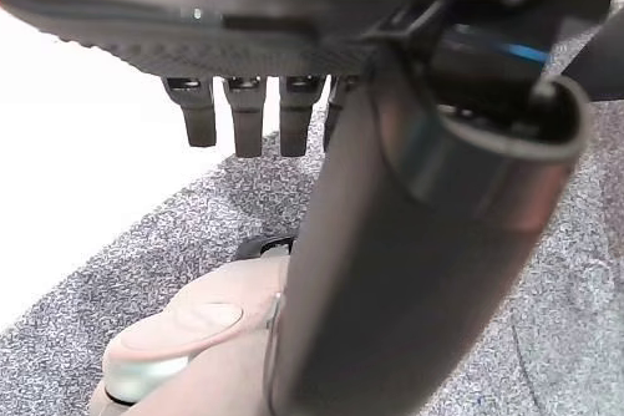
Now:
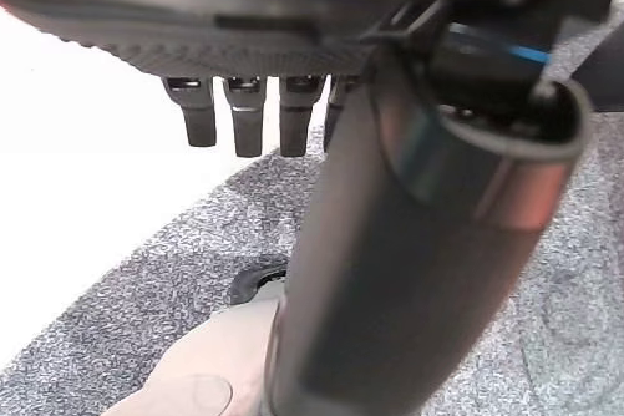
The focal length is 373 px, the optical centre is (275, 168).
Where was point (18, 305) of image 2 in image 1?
[31, 263]
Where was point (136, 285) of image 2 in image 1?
[145, 248]
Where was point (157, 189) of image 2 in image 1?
[169, 159]
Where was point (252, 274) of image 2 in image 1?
[256, 241]
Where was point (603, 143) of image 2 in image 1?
[596, 133]
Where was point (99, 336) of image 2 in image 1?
[107, 295]
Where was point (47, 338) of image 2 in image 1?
[58, 294]
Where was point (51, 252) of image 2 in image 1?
[65, 213]
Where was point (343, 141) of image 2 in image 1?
on the gripper
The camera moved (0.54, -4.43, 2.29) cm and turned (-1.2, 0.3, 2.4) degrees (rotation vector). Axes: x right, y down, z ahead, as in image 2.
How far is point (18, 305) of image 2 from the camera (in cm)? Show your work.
Match in image 1: (31, 263)
Lens distortion: small
Corrected for the turn = (31, 263) rotated by (1.2, -0.3, -2.4) degrees = (34, 265)
Shift in y = 265 − 305 = -40 px
Pixels from centre = 265 − 168 = 97 px
Depth = (focal length × move down − pixels from centre × move ahead) / shift = (373 × (-4.43) − 97 × 2.29) / (-40) = (-1652.39 − 222.13) / (-40) = -1874.52 / (-40) = 46.9 cm
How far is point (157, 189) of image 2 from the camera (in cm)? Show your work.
Match in image 1: (169, 159)
Lens distortion: small
Corrected for the turn = (169, 159) rotated by (1.2, -0.3, -2.4) degrees = (166, 156)
Shift in y = 156 − 189 = -33 px
Pixels from centre = 156 − 168 = -12 px
Depth = (focal length × move down − pixels from centre × move ahead) / shift = (373 × (-4.43) − (-12) × 2.29) / (-33) = (-1652.39 − (-27.48)) / (-33) = -1624.91 / (-33) = 49.2 cm
